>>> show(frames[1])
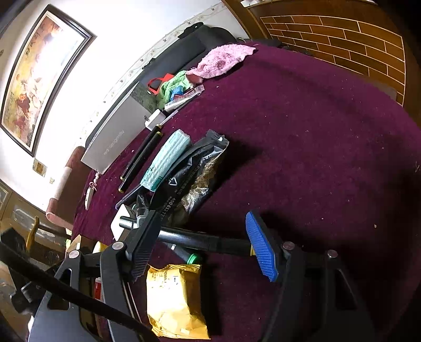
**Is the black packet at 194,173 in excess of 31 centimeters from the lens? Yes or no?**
no

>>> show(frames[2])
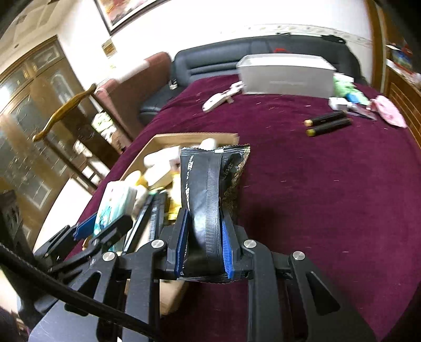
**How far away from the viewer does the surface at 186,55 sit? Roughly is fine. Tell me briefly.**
Around 131 centimeters.

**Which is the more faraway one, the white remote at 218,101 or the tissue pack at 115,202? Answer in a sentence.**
The white remote is further.

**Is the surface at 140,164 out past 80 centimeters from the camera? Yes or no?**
no

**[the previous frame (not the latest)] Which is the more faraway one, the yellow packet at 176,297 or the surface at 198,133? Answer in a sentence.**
The farther one is the surface at 198,133.

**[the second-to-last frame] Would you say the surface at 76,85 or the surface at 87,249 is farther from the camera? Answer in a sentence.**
The surface at 76,85 lies farther out.

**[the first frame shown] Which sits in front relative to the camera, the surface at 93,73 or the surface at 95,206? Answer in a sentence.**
It looks like the surface at 95,206 is nearer.

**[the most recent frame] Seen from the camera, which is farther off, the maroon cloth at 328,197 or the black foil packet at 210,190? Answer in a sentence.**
The more distant is the maroon cloth.

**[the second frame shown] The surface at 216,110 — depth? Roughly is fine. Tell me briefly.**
About 43 centimeters from the camera.

